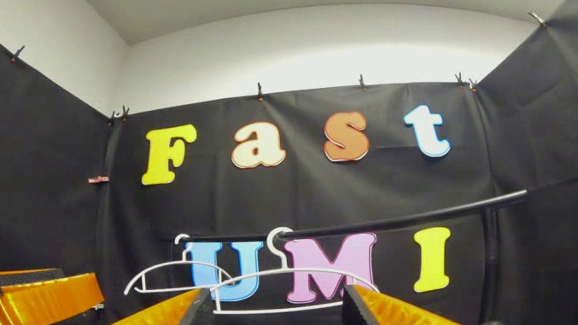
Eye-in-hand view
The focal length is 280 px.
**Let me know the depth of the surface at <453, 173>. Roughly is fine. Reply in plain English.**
1.0 metres, roughly.

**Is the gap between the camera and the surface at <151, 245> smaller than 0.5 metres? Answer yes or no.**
No.

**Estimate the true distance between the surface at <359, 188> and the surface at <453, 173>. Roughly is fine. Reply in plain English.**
Roughly 0.4 metres in a straight line.

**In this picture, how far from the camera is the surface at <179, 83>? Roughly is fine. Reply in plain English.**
Estimated at 1.9 metres.

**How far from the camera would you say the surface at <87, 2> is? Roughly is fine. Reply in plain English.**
The camera is 1.5 metres from the surface at <87, 2>.

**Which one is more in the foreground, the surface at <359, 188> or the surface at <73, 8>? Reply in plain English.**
Going with the surface at <359, 188>.

